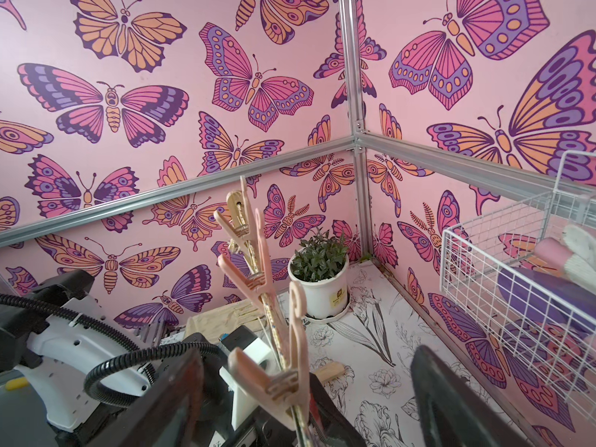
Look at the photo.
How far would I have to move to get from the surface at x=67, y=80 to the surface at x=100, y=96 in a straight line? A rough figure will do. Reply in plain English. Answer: Approximately 6 cm.
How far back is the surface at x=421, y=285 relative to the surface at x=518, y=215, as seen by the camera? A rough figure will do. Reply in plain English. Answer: Approximately 30 cm.
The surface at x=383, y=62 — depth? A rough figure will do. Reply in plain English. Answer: The surface at x=383, y=62 sits about 56 cm away.
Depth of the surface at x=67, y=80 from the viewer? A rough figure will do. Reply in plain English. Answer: The depth is 56 cm.
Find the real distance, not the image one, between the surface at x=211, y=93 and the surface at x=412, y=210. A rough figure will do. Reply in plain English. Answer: Around 57 cm.
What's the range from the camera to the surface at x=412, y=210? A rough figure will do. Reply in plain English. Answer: Depth: 62 cm.
